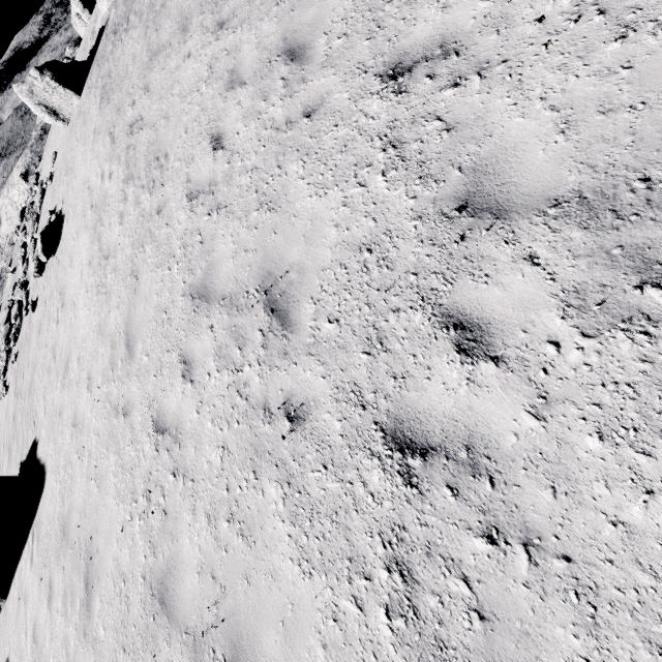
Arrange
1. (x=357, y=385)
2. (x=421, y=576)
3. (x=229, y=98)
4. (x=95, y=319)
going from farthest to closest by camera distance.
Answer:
(x=95, y=319) → (x=229, y=98) → (x=357, y=385) → (x=421, y=576)

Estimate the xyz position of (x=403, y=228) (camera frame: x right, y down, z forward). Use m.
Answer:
(0.75, -1.06, 3.41)

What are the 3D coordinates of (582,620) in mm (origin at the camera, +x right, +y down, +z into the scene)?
(1561, 1791, 2051)

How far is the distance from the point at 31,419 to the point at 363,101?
1315cm

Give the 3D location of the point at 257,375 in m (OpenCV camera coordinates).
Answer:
(-0.93, 0.57, 4.17)

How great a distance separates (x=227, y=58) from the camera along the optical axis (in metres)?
6.64

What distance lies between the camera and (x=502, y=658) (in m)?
2.23

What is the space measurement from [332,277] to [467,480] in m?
2.40

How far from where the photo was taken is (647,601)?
6.29 feet

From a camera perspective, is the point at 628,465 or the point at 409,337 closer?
the point at 628,465

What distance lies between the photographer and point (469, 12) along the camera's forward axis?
3525 millimetres

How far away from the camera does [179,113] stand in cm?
758

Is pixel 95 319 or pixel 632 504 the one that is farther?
pixel 95 319

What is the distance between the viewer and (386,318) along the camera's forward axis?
3297mm

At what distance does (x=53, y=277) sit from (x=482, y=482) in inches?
616

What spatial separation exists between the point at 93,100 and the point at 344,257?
1720cm

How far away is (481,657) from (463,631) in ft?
0.52

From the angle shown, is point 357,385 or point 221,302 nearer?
point 357,385

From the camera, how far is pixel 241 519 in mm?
3814

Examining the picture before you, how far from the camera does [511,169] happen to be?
2.90m

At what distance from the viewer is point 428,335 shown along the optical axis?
3008 millimetres

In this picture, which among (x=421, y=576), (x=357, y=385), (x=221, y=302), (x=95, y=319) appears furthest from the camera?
(x=95, y=319)

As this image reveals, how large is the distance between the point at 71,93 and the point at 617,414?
2441 cm
